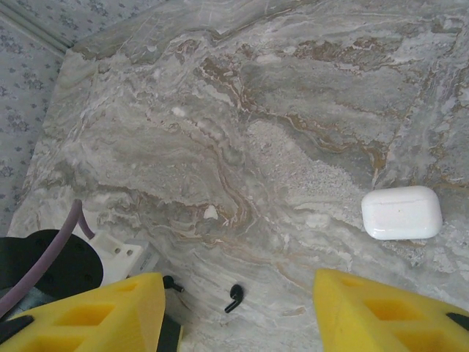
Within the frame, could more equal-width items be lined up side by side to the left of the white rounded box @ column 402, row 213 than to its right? yes
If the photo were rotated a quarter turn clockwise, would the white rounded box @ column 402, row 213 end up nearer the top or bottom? bottom
